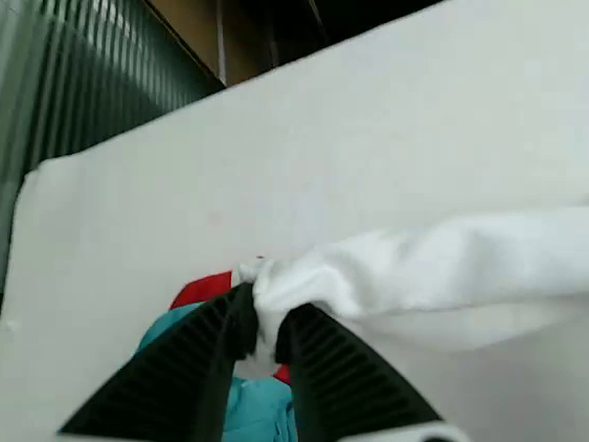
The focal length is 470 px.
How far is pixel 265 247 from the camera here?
1.438 ft

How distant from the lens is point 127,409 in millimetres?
84

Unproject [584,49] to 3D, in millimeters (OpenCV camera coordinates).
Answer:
(239, -141, 401)

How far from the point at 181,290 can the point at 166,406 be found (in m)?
0.369

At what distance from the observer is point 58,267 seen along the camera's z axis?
1.702 ft

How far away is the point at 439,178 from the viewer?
15.87 inches

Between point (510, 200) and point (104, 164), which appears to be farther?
point (104, 164)

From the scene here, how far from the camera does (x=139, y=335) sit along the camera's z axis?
0.449 meters

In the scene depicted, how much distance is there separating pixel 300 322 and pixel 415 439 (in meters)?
0.046

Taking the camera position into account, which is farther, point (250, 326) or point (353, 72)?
point (353, 72)

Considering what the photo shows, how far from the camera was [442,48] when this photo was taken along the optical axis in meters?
0.449

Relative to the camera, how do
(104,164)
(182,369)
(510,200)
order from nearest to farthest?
(182,369) < (510,200) < (104,164)

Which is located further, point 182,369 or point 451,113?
point 451,113

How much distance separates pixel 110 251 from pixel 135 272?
46mm

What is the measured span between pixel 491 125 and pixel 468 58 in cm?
7.4

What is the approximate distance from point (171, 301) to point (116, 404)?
38.1 centimetres

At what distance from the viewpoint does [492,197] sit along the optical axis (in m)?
0.382

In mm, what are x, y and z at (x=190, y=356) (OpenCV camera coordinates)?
(-22, 28, 99)

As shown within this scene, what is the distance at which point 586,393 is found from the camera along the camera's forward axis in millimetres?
314

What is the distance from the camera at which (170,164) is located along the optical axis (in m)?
0.521

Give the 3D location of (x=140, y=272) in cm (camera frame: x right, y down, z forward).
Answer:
(-15.6, 5.2, 47.8)

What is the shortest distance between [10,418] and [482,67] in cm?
55.2

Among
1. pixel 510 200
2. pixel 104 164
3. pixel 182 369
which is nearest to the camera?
pixel 182 369
